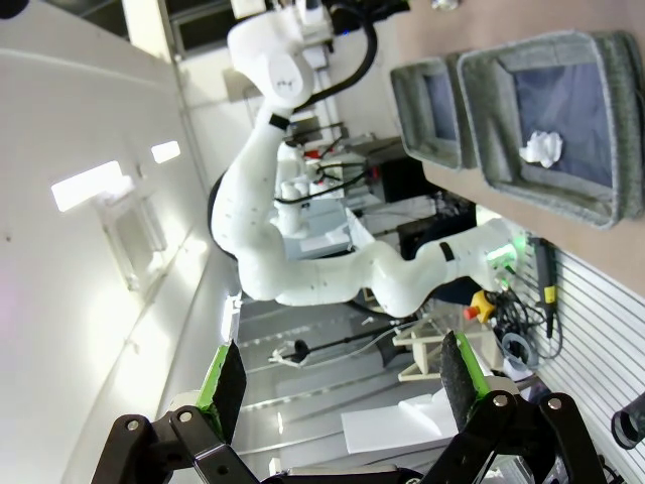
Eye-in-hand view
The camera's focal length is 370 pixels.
Would point (228, 112) be farther from the viewpoint than point (468, 132)?
A. No B. Yes
B
Would point (282, 454) be farther from the viewpoint than point (231, 310)?
A. Yes B. No
B
Would point (122, 278) be farther from the viewpoint than point (235, 320)?
A. No B. Yes
A
Is the camera more than 10 feet away from point (61, 385)?
A. Yes B. No
B
